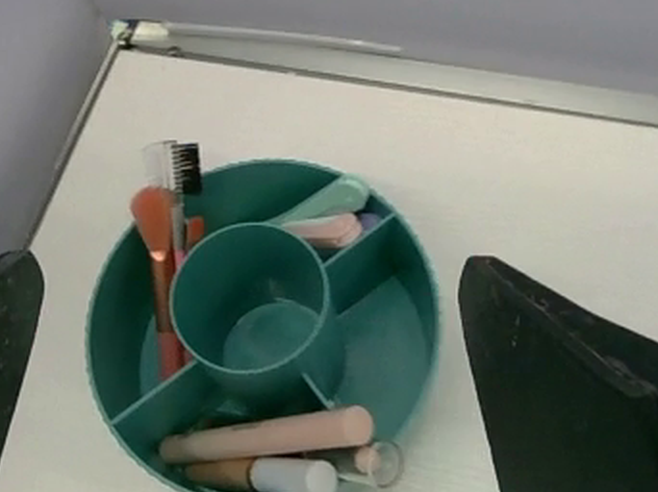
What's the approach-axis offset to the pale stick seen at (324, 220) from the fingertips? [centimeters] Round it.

Around 12 cm

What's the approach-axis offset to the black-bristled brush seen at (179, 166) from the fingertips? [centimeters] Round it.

Around 13 cm

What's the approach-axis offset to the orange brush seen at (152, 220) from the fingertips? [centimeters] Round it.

Around 12 cm

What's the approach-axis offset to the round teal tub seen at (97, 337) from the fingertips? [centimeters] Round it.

Around 7 cm

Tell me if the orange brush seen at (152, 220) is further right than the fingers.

No

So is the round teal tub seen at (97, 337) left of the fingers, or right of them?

Left

